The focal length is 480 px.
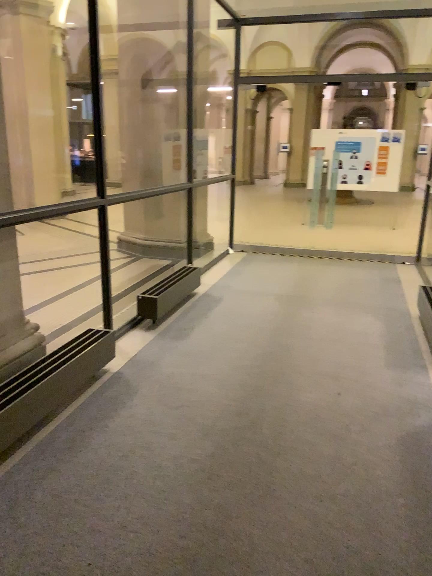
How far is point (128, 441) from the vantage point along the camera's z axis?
8.46ft

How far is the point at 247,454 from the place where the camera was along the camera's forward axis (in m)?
2.48

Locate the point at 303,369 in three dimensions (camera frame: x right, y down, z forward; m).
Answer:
(0.64, 0.63, 3.45)

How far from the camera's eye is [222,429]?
106 inches

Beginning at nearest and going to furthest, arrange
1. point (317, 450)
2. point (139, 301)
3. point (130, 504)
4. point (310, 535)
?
point (310, 535) → point (130, 504) → point (317, 450) → point (139, 301)

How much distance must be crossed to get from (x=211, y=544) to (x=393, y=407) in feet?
5.08

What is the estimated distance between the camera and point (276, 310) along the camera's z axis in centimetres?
464

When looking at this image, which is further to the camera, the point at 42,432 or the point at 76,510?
the point at 42,432

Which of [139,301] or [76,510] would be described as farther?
[139,301]

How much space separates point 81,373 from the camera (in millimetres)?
3057

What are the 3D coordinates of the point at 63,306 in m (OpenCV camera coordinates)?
(-1.49, 0.24, 4.69)

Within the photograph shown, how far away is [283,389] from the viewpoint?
3.16m

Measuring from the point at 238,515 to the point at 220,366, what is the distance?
4.83 ft

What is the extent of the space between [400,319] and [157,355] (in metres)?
2.34

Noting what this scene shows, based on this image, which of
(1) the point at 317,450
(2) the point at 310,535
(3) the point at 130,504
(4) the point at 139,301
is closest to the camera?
(2) the point at 310,535

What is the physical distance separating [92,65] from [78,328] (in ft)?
6.84

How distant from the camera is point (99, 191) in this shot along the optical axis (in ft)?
11.4

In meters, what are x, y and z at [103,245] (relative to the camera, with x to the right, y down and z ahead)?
(-0.85, -0.28, 3.63)

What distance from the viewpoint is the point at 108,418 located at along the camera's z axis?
2785mm

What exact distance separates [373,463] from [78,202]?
2.46 meters

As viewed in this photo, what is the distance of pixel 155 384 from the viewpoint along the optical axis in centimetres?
320

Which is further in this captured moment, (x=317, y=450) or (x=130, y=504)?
(x=317, y=450)

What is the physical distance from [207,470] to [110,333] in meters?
1.41
